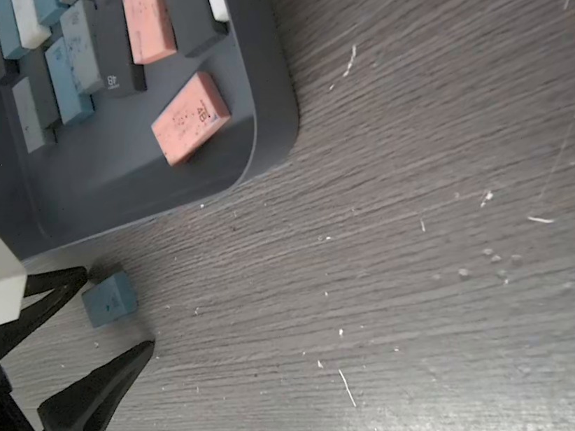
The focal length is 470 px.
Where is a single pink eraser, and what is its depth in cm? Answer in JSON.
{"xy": [190, 117], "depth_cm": 23.7}
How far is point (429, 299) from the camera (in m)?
0.190
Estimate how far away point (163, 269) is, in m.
0.287
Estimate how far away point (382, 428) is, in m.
0.212
